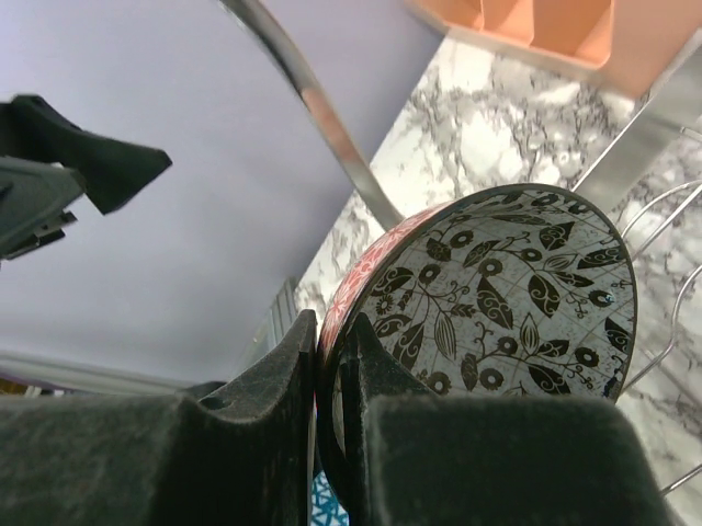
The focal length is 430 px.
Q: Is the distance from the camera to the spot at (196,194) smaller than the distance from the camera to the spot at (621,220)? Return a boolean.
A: False
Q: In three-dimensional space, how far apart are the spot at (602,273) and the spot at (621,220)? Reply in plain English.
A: The spot at (602,273) and the spot at (621,220) sit about 5.0 inches from each other.
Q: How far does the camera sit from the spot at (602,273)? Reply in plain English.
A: The distance from the camera to the spot at (602,273) is 6.4 inches.
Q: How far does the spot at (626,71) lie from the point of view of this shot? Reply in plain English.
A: From where the picture was taken, the spot at (626,71) is about 10.4 inches away.
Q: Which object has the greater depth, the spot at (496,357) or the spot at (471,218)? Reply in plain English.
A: Depth comparison of the spot at (496,357) and the spot at (471,218): the farther is the spot at (496,357).
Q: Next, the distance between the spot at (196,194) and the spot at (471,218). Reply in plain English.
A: Measured point to point, the spot at (196,194) and the spot at (471,218) are 21.5 inches apart.
